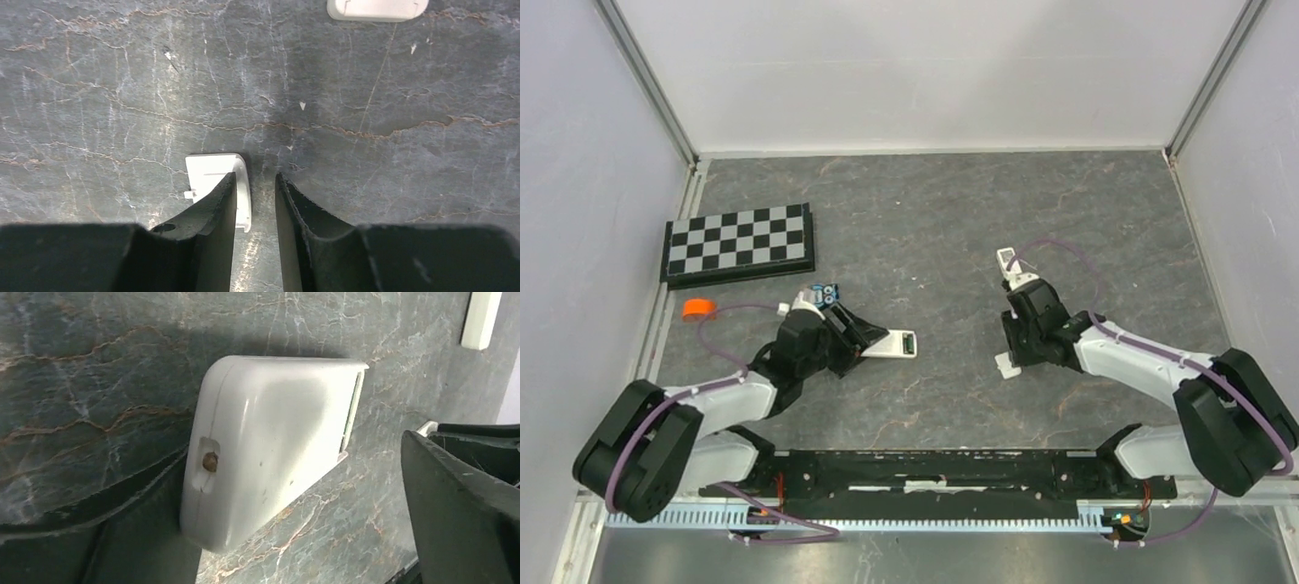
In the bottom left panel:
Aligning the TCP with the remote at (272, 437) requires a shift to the left.
